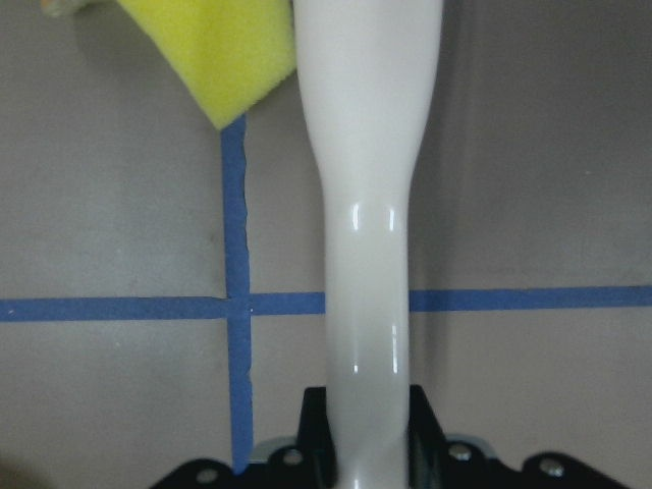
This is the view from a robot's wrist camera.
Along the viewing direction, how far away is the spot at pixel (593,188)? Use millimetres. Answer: Approximately 202 mm
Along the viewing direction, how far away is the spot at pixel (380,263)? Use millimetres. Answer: Approximately 130 mm
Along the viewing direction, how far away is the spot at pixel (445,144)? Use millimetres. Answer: Approximately 192 mm
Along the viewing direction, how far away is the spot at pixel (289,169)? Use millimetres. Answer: Approximately 188 mm
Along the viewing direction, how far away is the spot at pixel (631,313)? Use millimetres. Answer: Approximately 217 mm
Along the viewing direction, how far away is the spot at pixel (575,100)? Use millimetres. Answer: Approximately 192 mm
